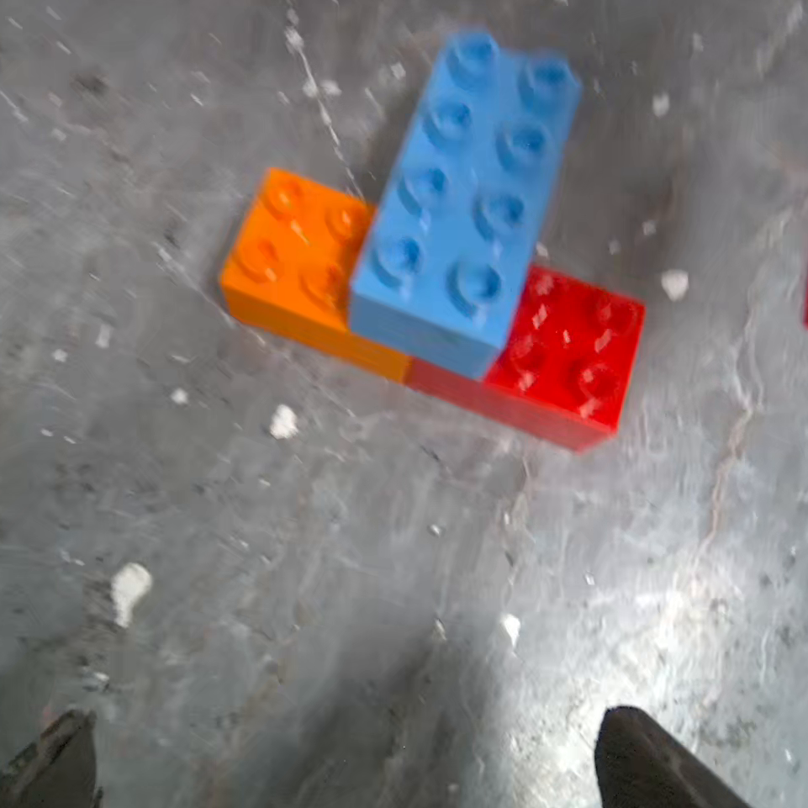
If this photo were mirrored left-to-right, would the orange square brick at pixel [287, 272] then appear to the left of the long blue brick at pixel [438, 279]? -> No.
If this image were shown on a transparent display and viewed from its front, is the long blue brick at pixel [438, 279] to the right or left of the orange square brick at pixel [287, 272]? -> Right.
